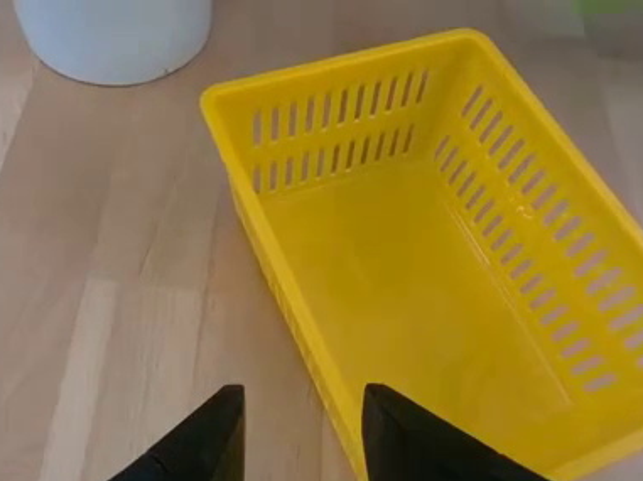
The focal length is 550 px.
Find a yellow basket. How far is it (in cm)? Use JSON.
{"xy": [476, 286], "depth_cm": 22.1}
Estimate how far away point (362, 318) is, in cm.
21.2
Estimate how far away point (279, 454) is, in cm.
18.9
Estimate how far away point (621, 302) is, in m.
0.176
